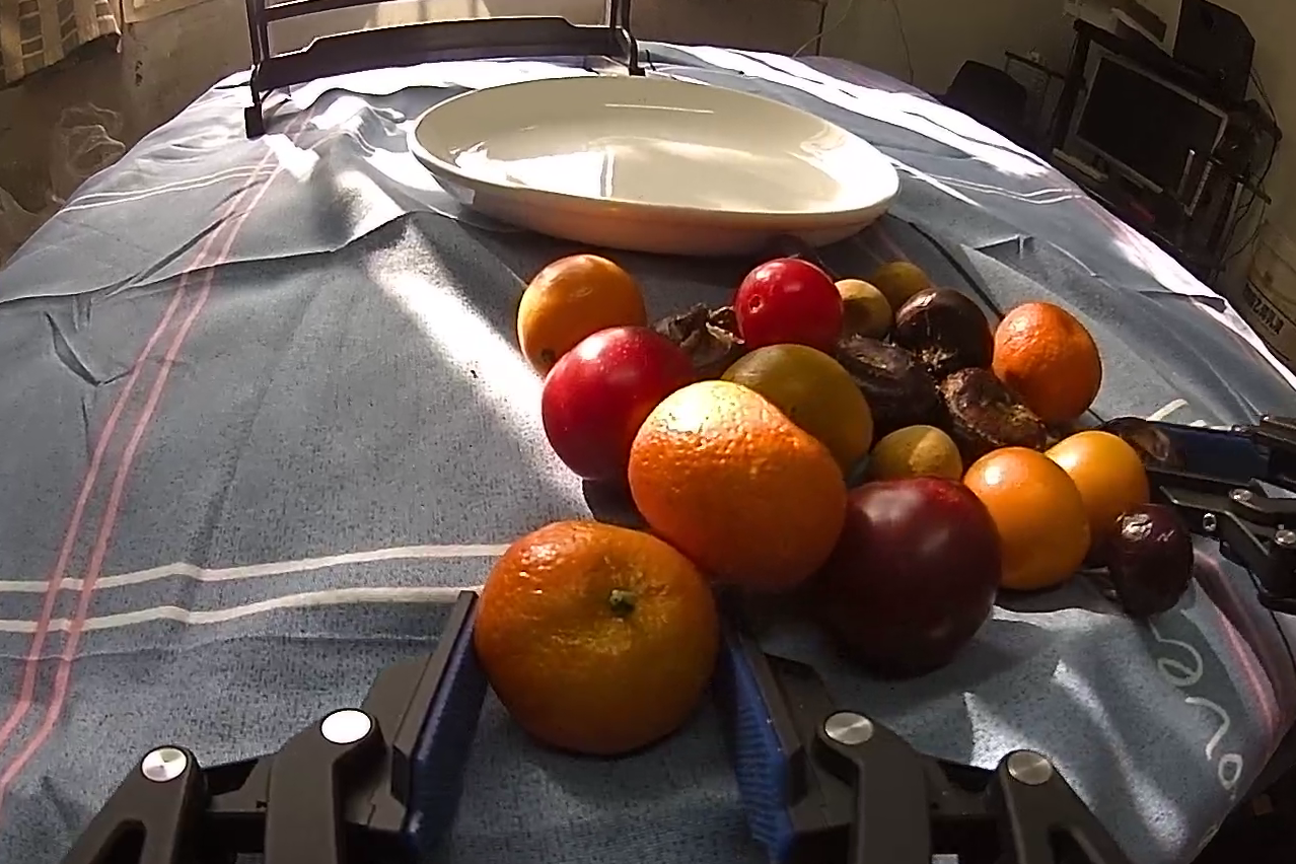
The physical width of the large orange at (x=593, y=631) comes out to 4.1 cm.
The picture puts the white oval plate at (x=655, y=163) at a depth of 32.5 cm.
The distance from the camera to the small orange at (x=577, y=296) is 16.7 cm.
